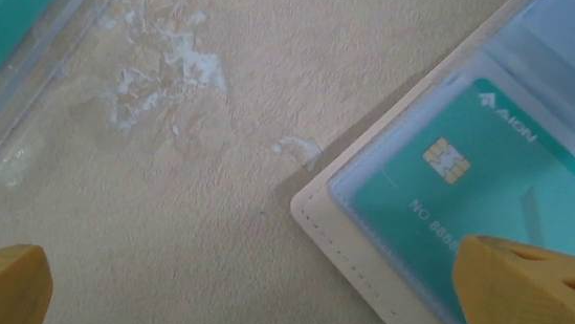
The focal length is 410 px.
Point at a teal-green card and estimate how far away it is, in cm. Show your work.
Position in the image: (480, 171)
Endpoints: (407, 275), (557, 140)
Size in the image = sqrt((557 - 407)^2 + (275 - 140)^2) = 202 px
Actual size: about 5.6 cm
Depth = focal length * actual size / size in the image = 410 * 5.6 / 202 = 11.4 cm
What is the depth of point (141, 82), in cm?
14.0
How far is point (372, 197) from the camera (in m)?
0.116
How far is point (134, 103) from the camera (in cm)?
13.9
